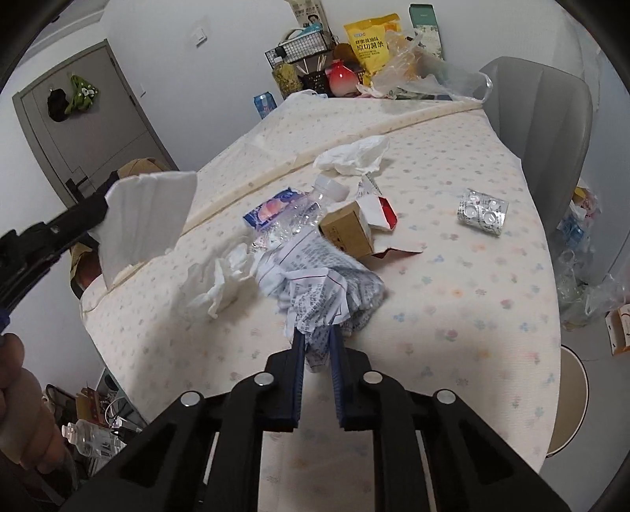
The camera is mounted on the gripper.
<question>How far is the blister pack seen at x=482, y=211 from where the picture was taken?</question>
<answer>~15.7 cm</answer>
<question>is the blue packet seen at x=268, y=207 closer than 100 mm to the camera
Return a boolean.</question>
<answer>false</answer>
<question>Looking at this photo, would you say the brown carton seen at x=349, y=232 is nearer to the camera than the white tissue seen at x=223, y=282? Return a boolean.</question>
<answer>true</answer>
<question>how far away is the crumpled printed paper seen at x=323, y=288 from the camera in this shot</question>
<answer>~12.3 cm</answer>
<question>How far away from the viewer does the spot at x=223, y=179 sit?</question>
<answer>~44.4 cm</answer>
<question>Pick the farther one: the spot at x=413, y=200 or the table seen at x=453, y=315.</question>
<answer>the spot at x=413, y=200</answer>
